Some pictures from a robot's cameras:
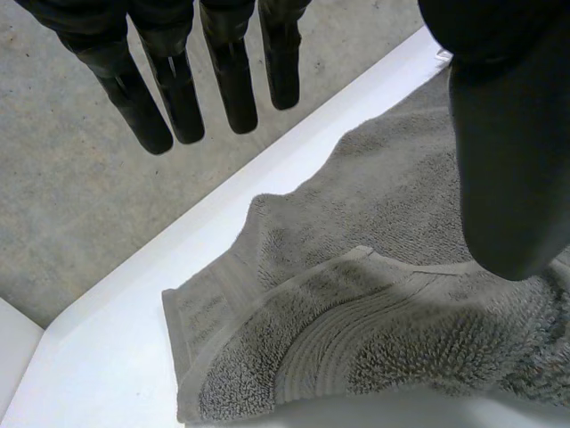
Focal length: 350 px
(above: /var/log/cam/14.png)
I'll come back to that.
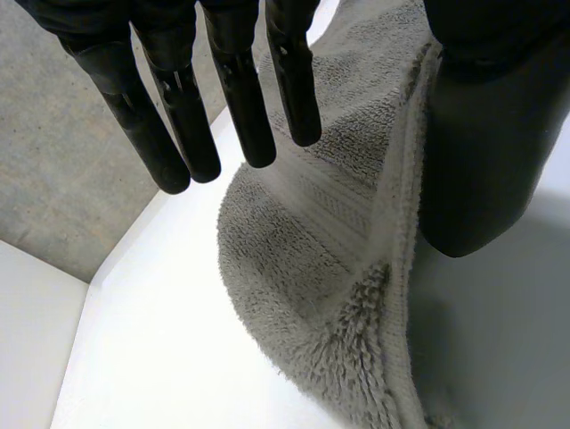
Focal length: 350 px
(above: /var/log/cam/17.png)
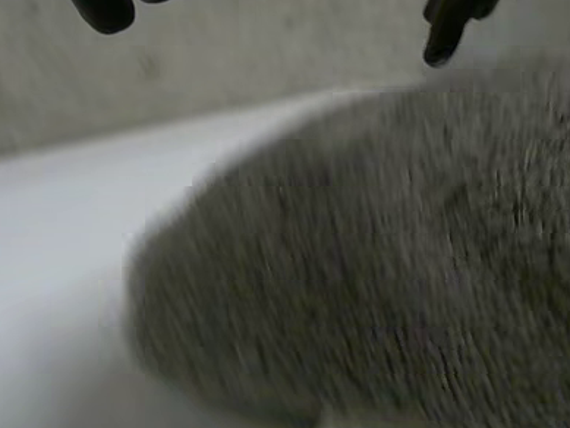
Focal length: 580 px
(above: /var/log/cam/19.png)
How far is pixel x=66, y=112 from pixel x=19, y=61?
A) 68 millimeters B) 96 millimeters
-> A) 68 millimeters
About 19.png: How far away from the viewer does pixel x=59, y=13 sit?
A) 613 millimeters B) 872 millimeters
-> A) 613 millimeters
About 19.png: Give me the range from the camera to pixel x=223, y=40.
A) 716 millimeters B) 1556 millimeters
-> A) 716 millimeters
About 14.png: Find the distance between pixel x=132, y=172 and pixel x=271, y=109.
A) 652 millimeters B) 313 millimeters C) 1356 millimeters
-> B) 313 millimeters
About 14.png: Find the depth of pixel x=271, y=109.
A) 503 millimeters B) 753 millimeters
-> B) 753 millimeters
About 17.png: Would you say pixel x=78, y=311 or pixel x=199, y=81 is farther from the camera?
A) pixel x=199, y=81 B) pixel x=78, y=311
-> A) pixel x=199, y=81
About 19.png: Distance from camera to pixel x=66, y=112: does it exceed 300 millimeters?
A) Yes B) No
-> A) Yes
